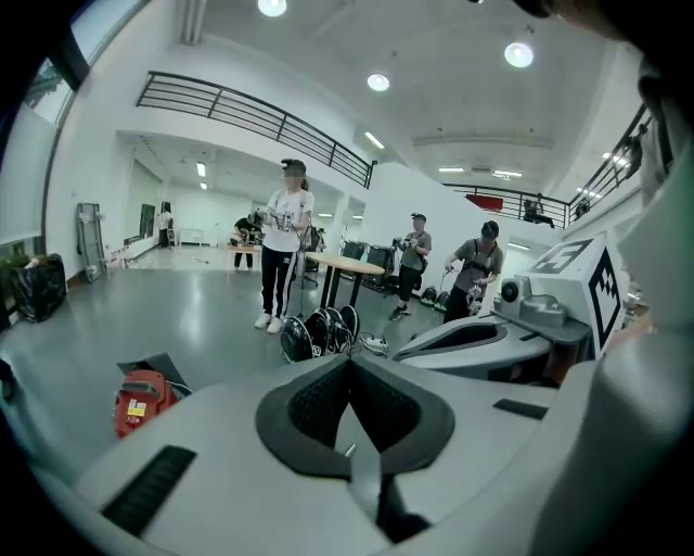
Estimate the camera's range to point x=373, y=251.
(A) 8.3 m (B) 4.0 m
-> (B)
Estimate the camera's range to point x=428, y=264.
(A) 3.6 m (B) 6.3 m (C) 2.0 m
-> (A)
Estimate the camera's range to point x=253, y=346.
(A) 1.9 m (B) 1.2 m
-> (B)
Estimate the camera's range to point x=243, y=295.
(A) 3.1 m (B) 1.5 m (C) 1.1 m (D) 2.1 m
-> (D)
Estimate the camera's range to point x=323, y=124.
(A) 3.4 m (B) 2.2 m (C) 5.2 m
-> (A)
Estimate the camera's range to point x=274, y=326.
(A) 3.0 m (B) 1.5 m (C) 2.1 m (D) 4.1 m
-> (B)
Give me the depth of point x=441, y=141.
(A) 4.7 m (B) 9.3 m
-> (A)
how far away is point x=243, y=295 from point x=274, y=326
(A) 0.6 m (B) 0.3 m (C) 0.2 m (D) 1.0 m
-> (D)
